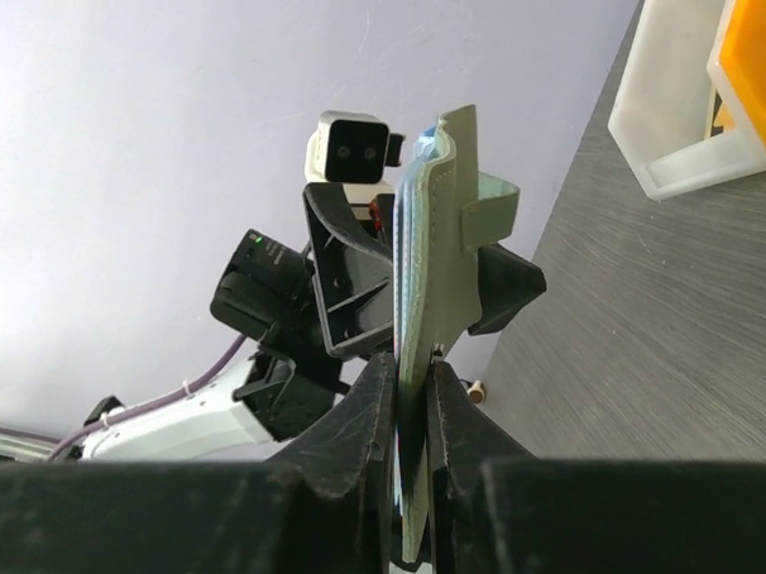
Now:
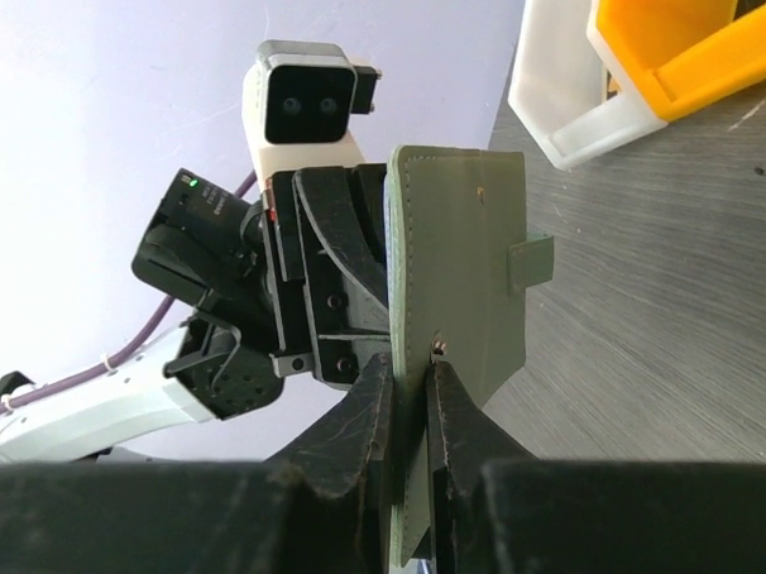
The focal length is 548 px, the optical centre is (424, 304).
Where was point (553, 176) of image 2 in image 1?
[639, 205]
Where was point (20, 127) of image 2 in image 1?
[129, 107]
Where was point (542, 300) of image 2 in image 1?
[615, 327]
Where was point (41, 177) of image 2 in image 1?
[140, 155]
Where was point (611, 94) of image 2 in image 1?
[716, 129]
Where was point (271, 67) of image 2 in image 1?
moved
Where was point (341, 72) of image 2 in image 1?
moved
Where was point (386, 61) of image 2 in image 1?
[477, 75]
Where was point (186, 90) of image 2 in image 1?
[283, 86]
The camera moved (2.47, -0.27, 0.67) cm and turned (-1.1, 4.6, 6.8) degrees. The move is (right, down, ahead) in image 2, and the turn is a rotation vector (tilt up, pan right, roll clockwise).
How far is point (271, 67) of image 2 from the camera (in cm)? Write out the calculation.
Same point in image 1: it moved, so can't triangulate
Depth by eye ≈ 23.9 cm
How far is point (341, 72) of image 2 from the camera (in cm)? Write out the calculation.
Same point in image 1: it moved, so can't triangulate
Depth by eye ≈ 25.2 cm
